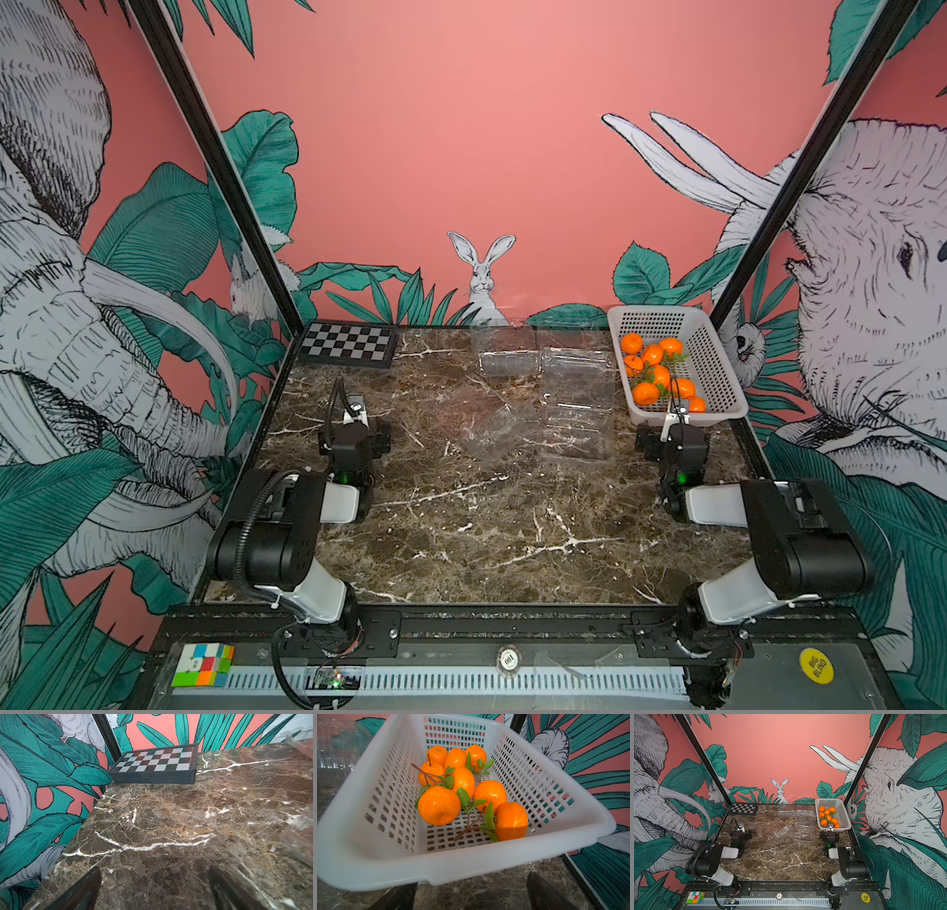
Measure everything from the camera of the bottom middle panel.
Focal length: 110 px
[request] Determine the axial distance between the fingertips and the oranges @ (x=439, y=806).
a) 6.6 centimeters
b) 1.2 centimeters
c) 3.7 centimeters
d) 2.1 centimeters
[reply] a)
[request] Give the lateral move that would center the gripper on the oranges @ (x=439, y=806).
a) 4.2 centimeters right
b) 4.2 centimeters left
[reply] b)
